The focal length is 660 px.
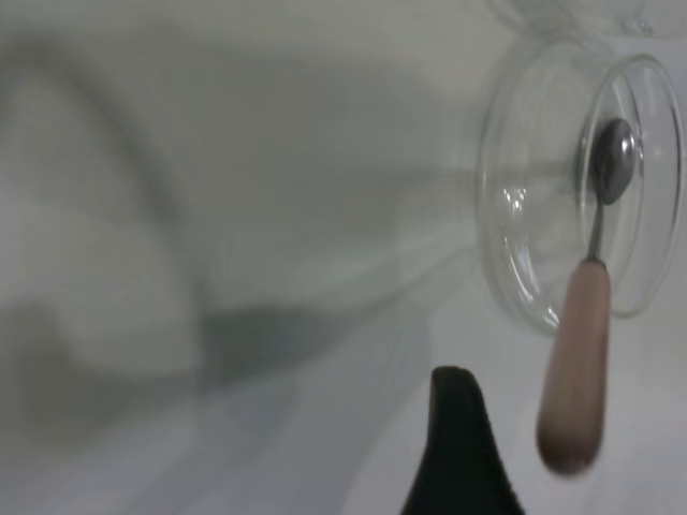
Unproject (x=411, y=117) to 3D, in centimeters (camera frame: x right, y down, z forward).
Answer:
(1.5, -3.6, 16.1)

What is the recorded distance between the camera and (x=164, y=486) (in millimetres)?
122

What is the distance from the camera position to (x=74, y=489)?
0.361 feet

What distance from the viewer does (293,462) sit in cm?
14.4

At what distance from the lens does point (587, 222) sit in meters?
0.228

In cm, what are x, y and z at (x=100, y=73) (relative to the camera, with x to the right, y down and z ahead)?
(-4.0, -3.1, 10.7)

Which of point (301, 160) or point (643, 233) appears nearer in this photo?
point (301, 160)

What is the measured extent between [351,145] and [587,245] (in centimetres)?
11.8

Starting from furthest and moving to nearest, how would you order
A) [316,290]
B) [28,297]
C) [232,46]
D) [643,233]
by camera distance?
[643,233] > [316,290] > [232,46] > [28,297]

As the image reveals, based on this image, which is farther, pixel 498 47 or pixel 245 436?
pixel 498 47

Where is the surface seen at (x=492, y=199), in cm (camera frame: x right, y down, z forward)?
(4.0, -1.9, 18.7)

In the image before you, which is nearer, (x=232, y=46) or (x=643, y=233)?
(x=232, y=46)

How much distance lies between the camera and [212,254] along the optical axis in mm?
124

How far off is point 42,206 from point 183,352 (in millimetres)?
36

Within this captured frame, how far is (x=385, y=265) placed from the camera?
0.523 feet

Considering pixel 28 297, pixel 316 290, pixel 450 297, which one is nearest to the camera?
pixel 28 297

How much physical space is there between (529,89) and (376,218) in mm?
72

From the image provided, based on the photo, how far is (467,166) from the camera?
177 mm

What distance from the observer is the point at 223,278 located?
0.416 feet

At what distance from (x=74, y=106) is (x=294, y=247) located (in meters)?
0.051

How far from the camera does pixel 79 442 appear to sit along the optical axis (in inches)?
4.33

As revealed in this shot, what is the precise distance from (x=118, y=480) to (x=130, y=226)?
44 mm

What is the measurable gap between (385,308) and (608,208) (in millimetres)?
118
